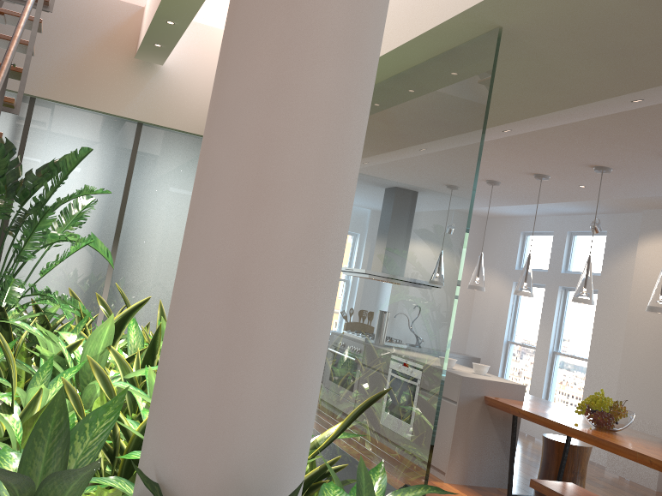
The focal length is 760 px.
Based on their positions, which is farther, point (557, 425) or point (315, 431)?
point (557, 425)

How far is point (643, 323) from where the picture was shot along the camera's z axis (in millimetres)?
7725

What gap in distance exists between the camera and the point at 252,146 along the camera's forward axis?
141cm

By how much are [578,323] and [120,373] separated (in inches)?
271

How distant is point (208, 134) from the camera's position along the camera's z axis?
4.86 feet

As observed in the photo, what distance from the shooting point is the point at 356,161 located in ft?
4.95

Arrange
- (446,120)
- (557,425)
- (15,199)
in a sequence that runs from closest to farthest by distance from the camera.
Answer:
(446,120)
(15,199)
(557,425)

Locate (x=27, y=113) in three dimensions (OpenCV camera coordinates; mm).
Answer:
(-2125, -944, 5276)

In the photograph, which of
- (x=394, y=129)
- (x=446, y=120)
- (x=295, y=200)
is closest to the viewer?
(x=295, y=200)

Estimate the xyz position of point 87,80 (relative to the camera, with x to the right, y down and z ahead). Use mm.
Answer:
(-1724, -1192, 5333)

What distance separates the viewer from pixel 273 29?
1.42 m

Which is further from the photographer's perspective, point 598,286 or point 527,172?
point 598,286

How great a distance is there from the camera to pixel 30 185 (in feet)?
14.2

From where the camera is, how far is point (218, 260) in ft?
4.60

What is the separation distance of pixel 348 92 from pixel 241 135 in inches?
8.8

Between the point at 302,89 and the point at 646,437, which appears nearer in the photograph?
the point at 302,89

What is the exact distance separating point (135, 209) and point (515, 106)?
3156 mm

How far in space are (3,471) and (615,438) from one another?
14.6ft

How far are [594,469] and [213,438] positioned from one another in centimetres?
724

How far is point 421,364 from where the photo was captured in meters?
2.53

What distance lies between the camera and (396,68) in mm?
3115

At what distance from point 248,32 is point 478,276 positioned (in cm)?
555

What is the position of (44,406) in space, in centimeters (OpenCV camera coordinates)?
(-96, 53, 256)
